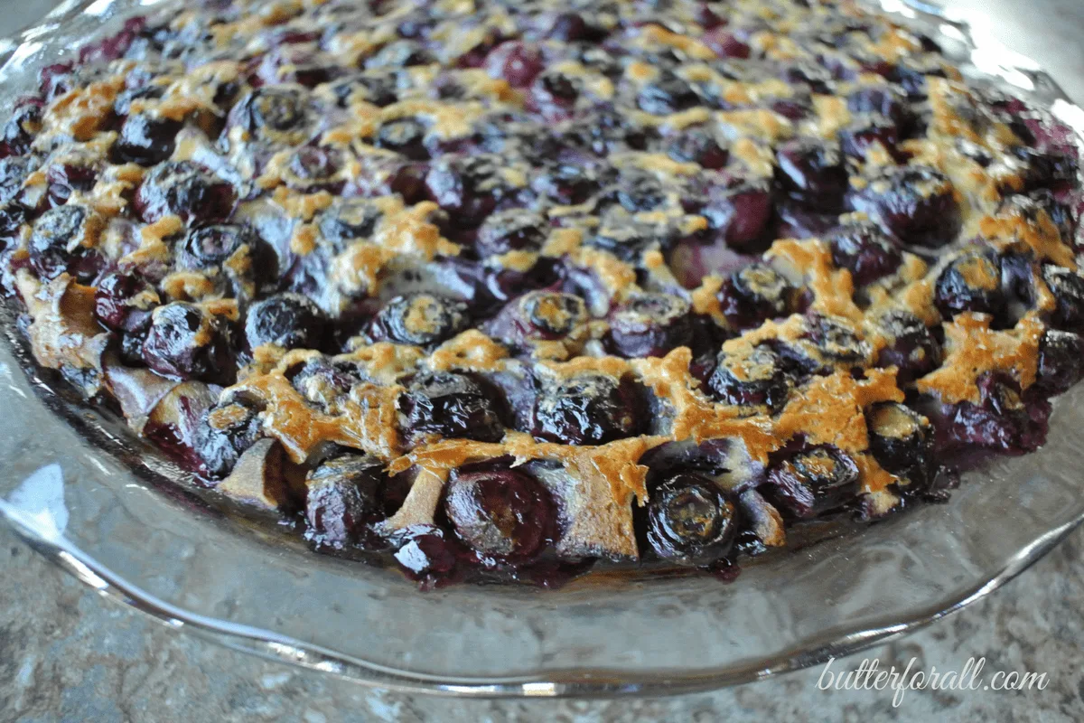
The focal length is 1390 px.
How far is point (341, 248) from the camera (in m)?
0.18
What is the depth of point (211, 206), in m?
0.19
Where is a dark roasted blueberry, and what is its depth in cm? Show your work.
Pixel: (911, 205)
Edge pixels: (861, 189), (959, 220)
Apparent size = √((959 - 861)² + (220 - 189)²) = 103 px
Actual size ≈ 1.4 cm
Distance = focal length × actual size / apparent size = 1390 × 1.4 / 103 = 18.9 cm
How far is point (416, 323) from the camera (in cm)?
17.3
